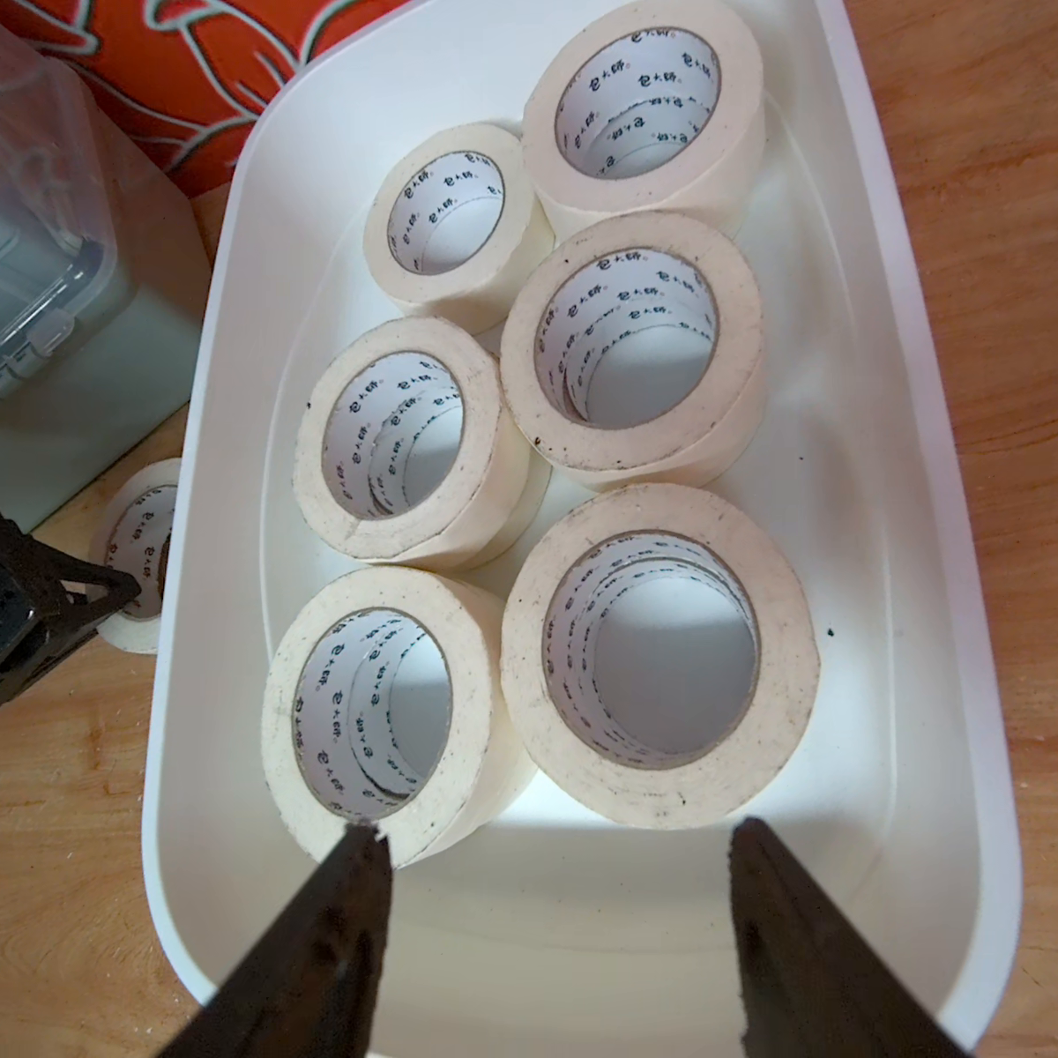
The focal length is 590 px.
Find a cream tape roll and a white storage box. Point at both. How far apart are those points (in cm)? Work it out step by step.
Cream tape roll: pixel (645, 112), depth ≈ 33.7 cm
White storage box: pixel (563, 927), depth ≈ 27.3 cm
Difference in the image plane ≈ 39.4 cm
Depth difference = 33.7 − 27.3 = 6.4 cm
Distance = √(difference in the image plane² + depth difference²) = √(39.4² + 6.4²) = 39.9 cm
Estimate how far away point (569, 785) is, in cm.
21.7
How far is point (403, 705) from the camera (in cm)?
32.9
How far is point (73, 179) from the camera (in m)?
0.361
